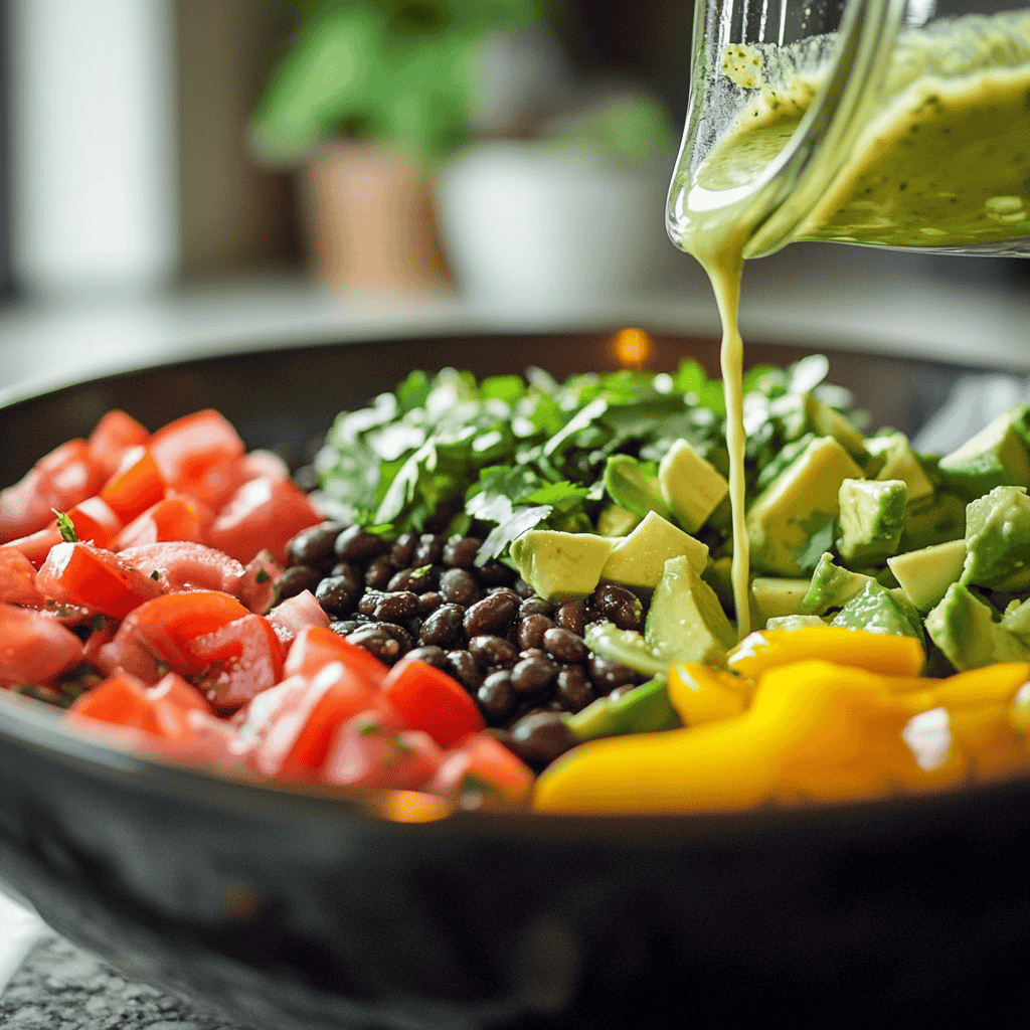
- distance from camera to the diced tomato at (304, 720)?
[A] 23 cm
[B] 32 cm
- [B] 32 cm
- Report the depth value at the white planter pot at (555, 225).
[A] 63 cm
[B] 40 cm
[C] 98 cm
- [C] 98 cm
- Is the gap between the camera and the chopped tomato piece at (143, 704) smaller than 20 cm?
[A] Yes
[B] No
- [B] No
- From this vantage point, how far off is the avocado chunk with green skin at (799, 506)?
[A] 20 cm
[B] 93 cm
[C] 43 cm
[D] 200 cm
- [C] 43 cm
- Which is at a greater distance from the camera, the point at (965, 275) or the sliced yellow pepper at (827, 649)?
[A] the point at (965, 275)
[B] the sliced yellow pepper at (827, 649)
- [A] the point at (965, 275)
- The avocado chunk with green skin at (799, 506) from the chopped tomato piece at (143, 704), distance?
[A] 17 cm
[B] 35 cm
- [A] 17 cm
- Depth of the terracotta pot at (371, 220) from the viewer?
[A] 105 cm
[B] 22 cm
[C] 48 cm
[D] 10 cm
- [A] 105 cm
